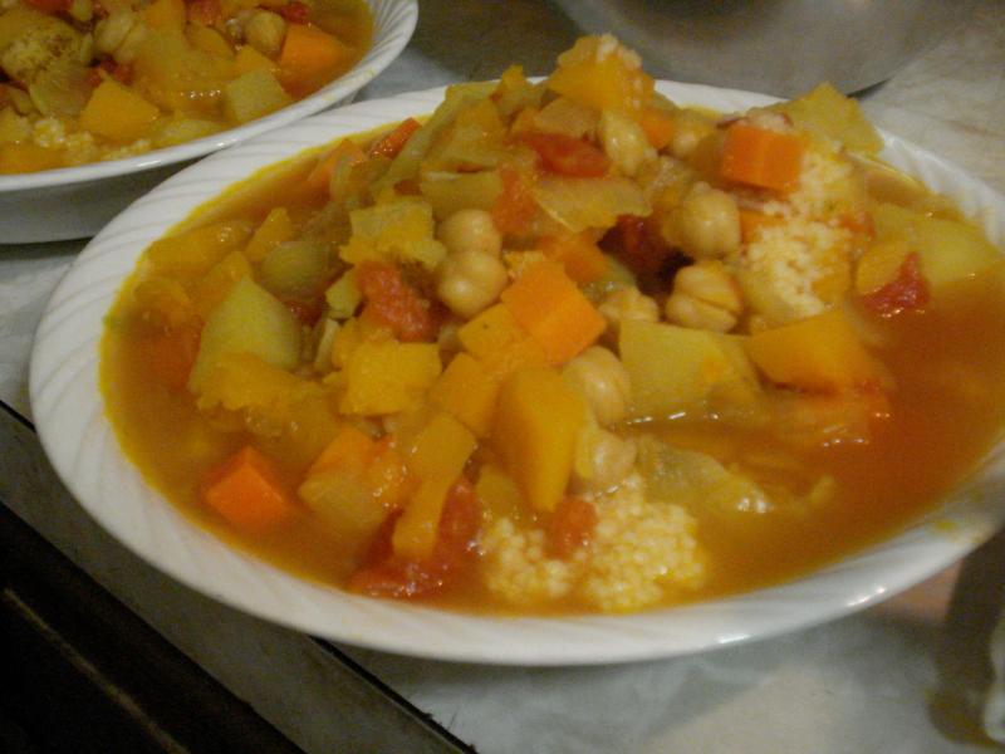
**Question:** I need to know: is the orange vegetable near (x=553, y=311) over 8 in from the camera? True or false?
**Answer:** true

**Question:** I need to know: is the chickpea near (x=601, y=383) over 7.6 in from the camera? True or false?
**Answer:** true

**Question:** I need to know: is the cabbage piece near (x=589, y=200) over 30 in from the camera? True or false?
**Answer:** false

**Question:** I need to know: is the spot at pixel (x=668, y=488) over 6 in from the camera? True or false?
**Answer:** true

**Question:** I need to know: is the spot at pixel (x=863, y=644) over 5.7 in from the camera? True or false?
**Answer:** true

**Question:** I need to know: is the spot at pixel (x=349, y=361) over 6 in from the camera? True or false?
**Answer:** true

